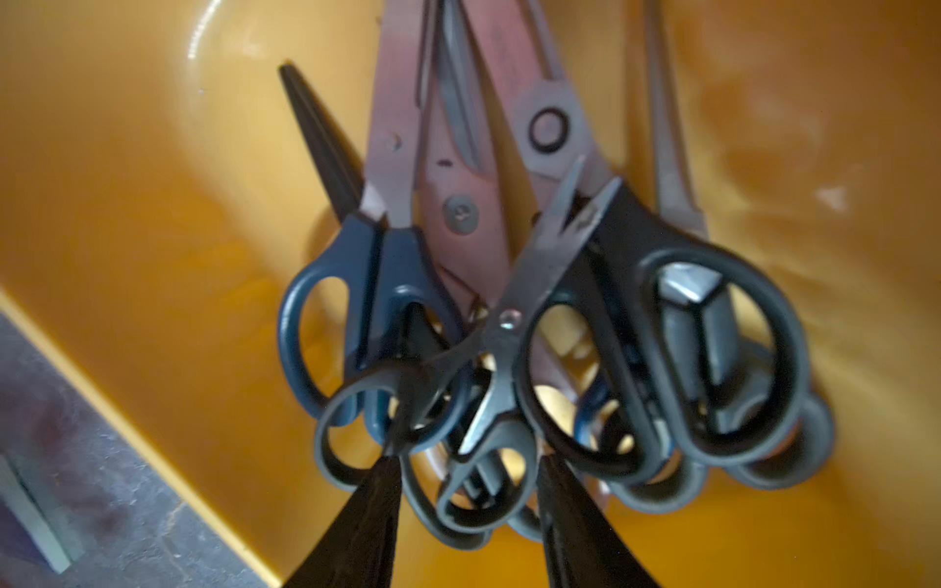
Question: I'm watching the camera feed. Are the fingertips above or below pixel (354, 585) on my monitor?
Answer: Above.

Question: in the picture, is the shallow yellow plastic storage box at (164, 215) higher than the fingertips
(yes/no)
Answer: Yes.

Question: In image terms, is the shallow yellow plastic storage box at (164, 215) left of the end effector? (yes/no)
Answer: Yes.

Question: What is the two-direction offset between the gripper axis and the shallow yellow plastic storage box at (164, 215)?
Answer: 9.8 cm left / 6.0 cm up.

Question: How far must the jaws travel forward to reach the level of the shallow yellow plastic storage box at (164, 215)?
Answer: 4.2 cm.

